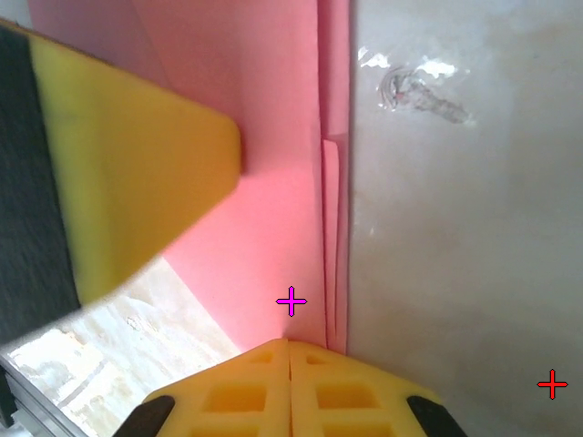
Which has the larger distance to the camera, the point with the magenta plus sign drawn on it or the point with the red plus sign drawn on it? the point with the magenta plus sign drawn on it
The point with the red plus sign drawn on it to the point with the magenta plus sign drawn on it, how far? approximately 5.1 centimeters
